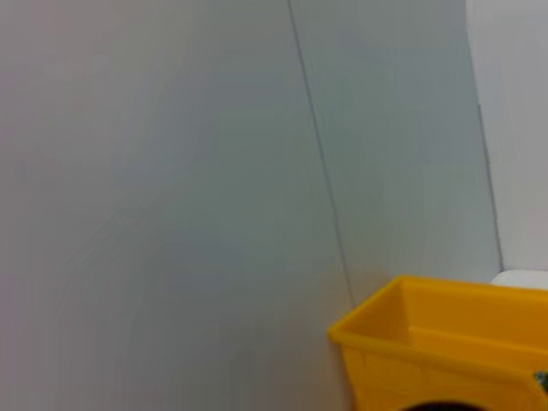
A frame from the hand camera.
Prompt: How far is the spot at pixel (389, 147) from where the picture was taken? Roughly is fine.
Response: roughly 58cm

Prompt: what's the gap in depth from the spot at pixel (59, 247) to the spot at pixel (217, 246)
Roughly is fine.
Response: roughly 9cm

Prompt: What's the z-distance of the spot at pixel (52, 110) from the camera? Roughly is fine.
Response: roughly 31cm

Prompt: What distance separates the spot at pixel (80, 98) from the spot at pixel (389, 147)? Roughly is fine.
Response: roughly 36cm

